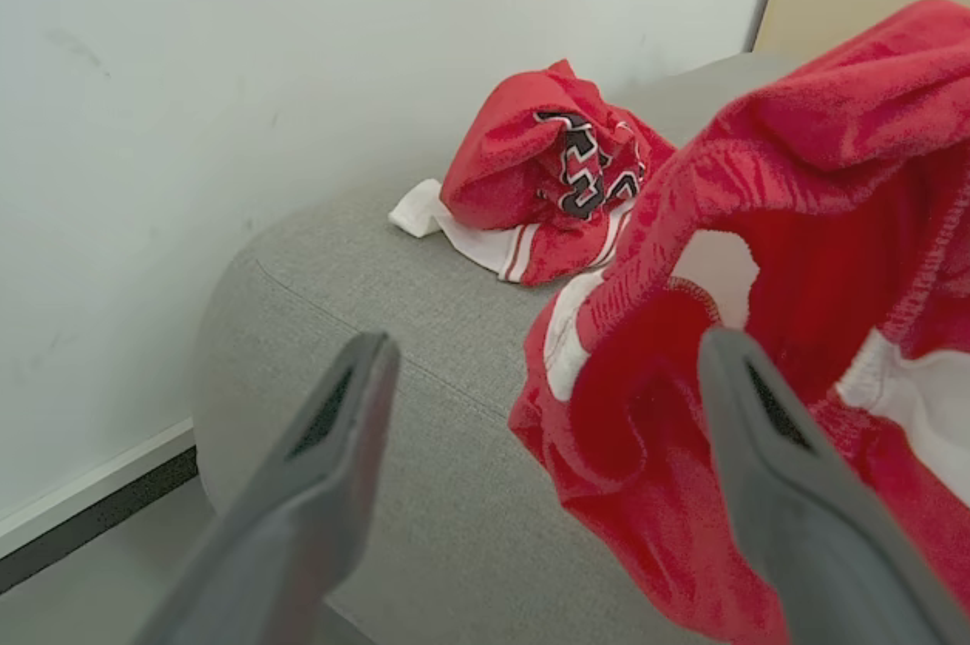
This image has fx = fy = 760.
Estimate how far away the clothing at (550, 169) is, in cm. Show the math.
True span ≈ 14.1 cm
Opposite edges: (477, 263), (605, 102)
Span in pixels = √((605 - 477)² + (263 - 102)²) = 206 px
Depth = focal length × true span / span in pixels = 760 × 14.1 / 206 = 52.0 cm
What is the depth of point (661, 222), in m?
0.181
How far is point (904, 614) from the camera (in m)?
0.064
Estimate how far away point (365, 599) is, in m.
0.520
